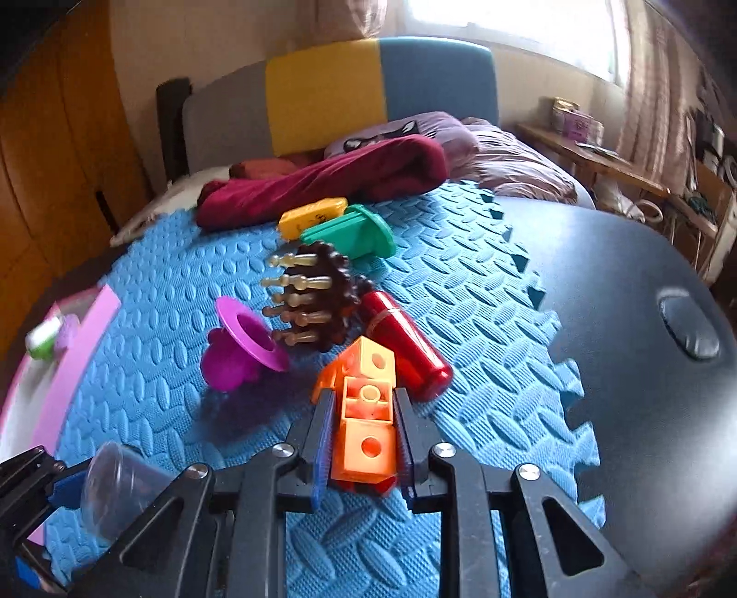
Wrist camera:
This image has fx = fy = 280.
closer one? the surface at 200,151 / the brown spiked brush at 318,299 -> the brown spiked brush at 318,299
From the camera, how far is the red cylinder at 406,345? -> ~0.142 metres
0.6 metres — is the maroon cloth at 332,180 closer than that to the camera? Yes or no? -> yes
